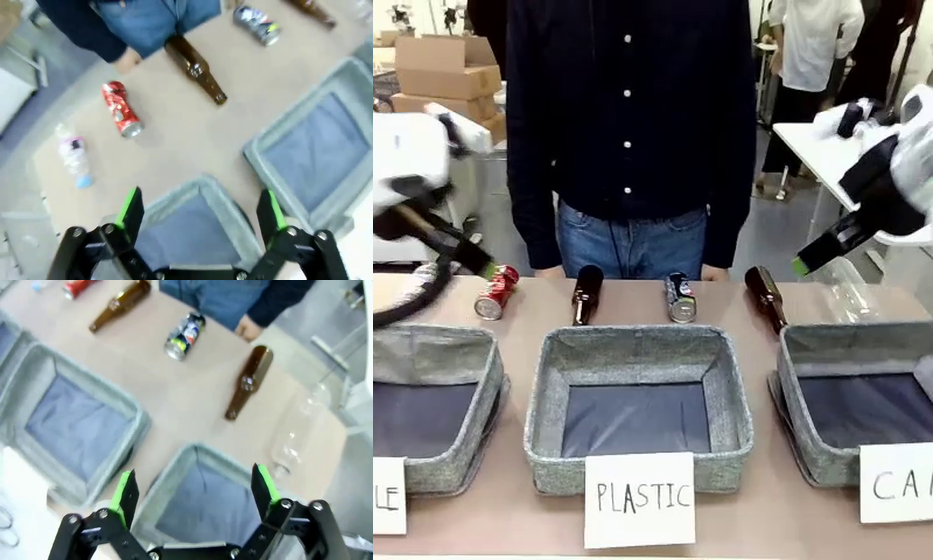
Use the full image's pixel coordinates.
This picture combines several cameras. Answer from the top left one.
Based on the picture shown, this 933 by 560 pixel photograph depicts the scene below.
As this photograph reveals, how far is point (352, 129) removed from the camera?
34.9 cm

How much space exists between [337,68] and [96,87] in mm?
1686

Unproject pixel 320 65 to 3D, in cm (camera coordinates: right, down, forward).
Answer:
(30.9, -17.9, 39.7)

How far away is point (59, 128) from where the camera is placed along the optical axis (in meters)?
0.46

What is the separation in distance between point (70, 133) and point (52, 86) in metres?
1.74

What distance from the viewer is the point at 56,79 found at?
5.779 feet

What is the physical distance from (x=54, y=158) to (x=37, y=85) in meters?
1.90

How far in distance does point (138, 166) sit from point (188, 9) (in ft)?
1.54

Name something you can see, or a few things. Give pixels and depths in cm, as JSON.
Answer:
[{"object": "red can", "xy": [122, 109], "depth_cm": 42.0}, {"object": "small plastic bottle", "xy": [73, 157], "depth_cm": 42.7}]

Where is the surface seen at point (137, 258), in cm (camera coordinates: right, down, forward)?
(-2.2, 5.0, 8.2)

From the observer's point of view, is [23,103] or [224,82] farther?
[23,103]

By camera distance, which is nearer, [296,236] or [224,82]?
[296,236]

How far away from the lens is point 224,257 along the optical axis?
35.9cm

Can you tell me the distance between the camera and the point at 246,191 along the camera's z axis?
38.3 cm

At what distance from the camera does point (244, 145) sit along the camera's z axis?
40.1 cm

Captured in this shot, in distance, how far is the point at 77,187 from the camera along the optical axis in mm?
457

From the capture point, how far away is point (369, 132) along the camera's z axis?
1.078 feet

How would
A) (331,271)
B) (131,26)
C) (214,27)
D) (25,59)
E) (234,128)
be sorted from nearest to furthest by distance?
(331,271) < (234,128) < (214,27) < (131,26) < (25,59)
